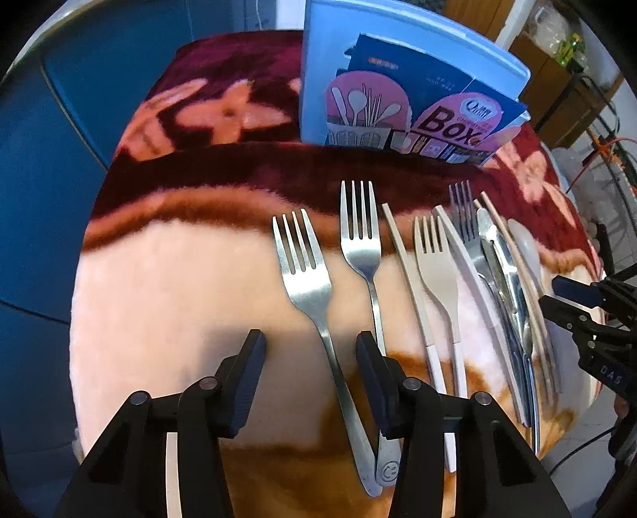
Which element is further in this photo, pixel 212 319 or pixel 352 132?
pixel 352 132

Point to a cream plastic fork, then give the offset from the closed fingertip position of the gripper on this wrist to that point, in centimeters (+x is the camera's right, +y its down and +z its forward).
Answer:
(436, 259), offset (7.7, -4.3, 0.9)

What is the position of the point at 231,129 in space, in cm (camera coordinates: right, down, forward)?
(-7.1, -12.3, 17.8)

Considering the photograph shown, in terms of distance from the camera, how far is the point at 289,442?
10.4 centimetres

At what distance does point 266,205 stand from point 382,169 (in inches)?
3.31

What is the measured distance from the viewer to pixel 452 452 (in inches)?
3.87

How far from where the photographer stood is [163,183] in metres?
0.144

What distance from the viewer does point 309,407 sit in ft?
0.364

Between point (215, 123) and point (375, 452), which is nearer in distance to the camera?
point (375, 452)

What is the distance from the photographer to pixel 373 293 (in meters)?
0.130

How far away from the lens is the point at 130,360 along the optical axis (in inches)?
4.26

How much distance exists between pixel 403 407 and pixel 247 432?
3.25 inches

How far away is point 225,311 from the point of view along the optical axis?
0.122 metres

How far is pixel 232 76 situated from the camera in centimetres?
19.0

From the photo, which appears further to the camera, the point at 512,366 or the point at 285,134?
the point at 285,134

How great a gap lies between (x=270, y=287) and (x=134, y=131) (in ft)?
0.710

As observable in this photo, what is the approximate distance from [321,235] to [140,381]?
5.38 inches

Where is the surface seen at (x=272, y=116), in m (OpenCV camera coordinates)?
(-0.036, -0.135, 0.180)
